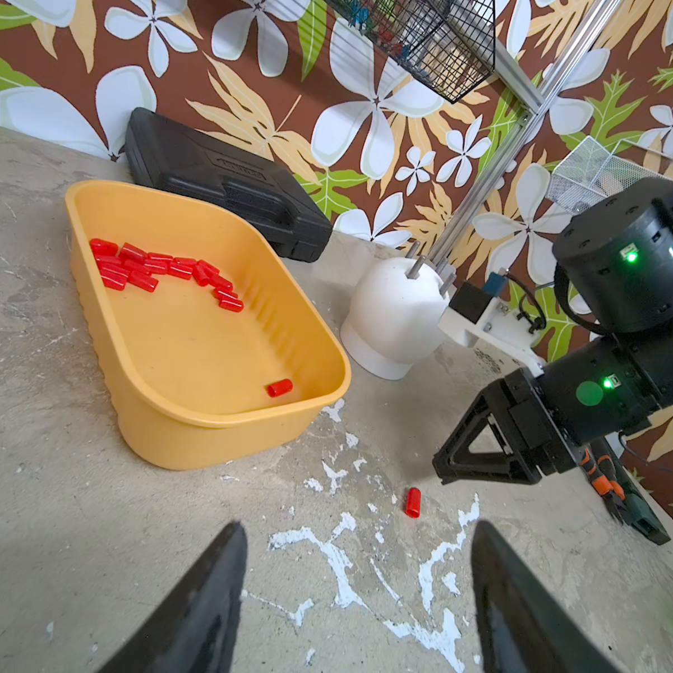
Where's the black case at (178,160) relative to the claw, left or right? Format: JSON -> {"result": "left"}
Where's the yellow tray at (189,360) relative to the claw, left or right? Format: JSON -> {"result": "left"}
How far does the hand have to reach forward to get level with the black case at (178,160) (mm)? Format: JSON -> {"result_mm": 392}
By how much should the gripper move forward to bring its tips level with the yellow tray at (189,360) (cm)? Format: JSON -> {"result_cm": 19.9}
